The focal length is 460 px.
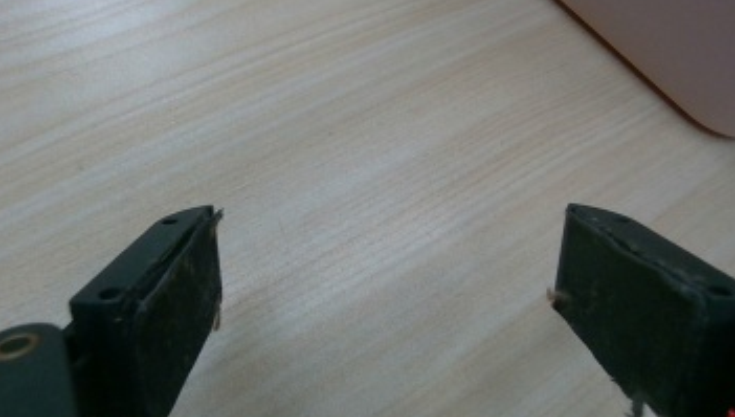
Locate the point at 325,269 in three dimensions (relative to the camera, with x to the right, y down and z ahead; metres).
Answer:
(-0.012, 0.017, 0.127)

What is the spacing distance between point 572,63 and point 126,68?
0.517 feet

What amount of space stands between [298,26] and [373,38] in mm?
28

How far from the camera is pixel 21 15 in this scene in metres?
0.155

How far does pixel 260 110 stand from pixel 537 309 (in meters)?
0.103

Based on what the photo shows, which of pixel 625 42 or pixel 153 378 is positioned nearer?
pixel 153 378

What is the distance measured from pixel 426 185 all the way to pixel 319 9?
82 millimetres

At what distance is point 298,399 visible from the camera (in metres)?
0.112

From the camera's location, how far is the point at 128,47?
6.03 inches

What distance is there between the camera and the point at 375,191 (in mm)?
138

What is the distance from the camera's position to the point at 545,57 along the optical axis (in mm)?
167

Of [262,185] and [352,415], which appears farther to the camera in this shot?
[262,185]

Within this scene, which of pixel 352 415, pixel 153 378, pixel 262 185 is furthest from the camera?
pixel 262 185

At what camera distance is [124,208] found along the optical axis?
129 mm

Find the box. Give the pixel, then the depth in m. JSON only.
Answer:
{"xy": [664, 19], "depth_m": 0.155}

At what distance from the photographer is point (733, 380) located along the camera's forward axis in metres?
0.065

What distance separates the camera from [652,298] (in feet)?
0.235

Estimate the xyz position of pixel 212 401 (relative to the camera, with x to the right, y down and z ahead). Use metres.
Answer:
(-0.038, 0.047, 0.110)
